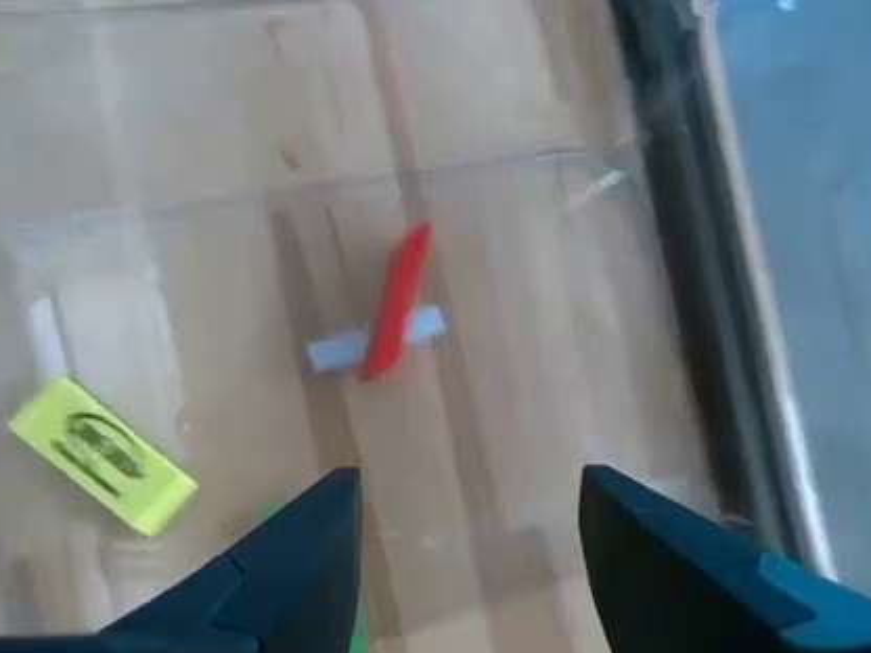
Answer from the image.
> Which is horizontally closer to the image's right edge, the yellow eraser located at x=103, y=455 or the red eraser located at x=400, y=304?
the red eraser
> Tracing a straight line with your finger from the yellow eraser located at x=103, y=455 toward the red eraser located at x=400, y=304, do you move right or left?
right
